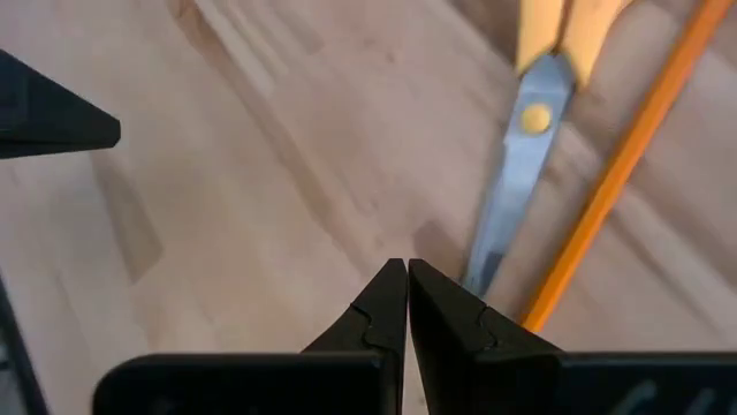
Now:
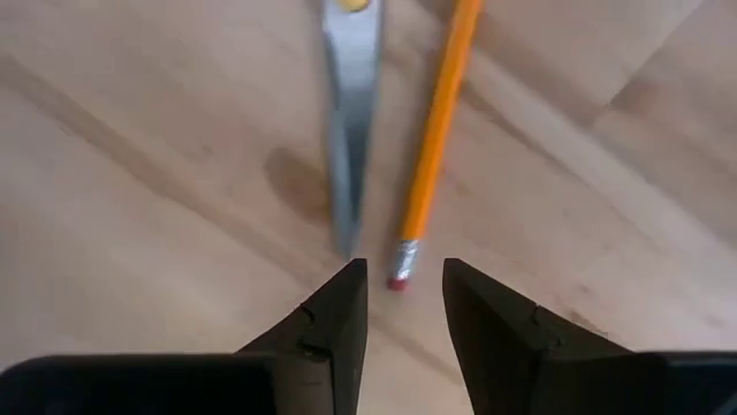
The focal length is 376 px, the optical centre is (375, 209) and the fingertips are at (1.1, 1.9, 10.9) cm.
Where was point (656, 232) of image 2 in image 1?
out of view
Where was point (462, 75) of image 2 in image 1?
[612, 205]
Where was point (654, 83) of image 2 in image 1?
out of view
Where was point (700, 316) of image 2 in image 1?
out of view
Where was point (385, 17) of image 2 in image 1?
[554, 143]
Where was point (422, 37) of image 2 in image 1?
[582, 166]
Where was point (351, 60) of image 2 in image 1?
[517, 169]
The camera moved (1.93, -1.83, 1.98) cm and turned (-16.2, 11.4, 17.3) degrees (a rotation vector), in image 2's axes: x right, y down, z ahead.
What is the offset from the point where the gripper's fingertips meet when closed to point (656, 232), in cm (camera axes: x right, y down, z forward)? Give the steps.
In image 1: out of view, so can't triangulate
Estimated depth ~ 11.2 cm
Right of the camera = (x - centre x) * depth / focal length = (656 - 375) * 11.2 / 376 = 8.4 cm
Down from the camera = (y - centre y) * depth / focal length = (232 - 209) * 11.2 / 376 = 0.7 cm
From the fingertips = (right, down, depth) - fingertips = (8.4, 0.7, 11.2) - (1.1, 1.9, 10.9) = (7.3, -1.2, 0.3) cm
Between the fingers? no
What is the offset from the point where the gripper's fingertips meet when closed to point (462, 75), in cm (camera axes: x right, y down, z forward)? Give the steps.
In image 1: (612, 205)
Lens distortion: too large to triangulate
Estimated depth ~ 10.6 cm
Right of the camera = (x - centre x) * depth / focal length = (462 - 375) * 10.6 / 376 = 2.5 cm
Down from the camera = (y - centre y) * depth / focal length = (75 - 209) * 10.6 / 376 = -3.8 cm
From the fingertips = (right, down, depth) - fingertips = (2.5, -3.8, 10.6) - (1.1, 1.9, 10.9) = (1.4, -5.7, -0.3) cm
Between the fingers? no
